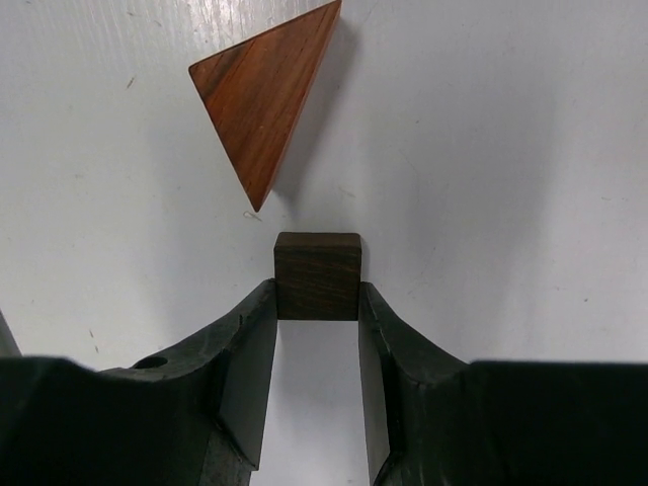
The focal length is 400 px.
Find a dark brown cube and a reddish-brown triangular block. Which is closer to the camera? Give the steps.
Dark brown cube: pixel (317, 275), depth ≈ 13.8 cm
Reddish-brown triangular block: pixel (267, 97), depth ≈ 10.2 cm
Compare the depths: 10.2 < 13.8
Closer to the camera: reddish-brown triangular block
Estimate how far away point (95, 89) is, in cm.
12.8
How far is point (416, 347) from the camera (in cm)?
8.5
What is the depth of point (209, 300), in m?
0.159
